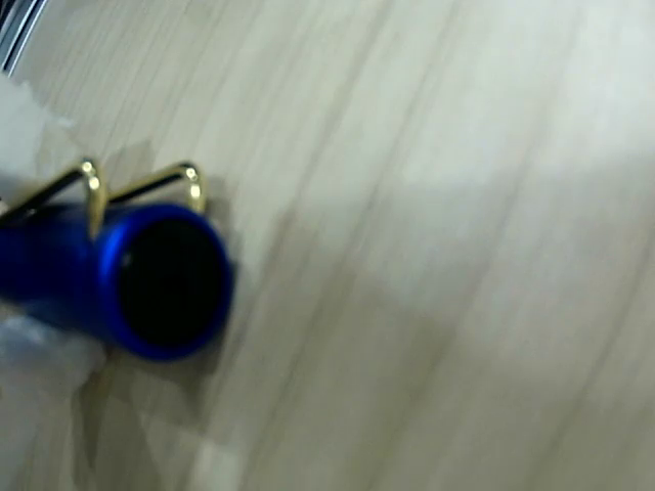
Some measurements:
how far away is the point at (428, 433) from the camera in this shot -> Estimated at 2.7 inches.
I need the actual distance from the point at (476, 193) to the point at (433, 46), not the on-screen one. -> It comes to 0.9 inches.
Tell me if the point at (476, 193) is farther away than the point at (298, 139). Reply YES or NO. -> NO
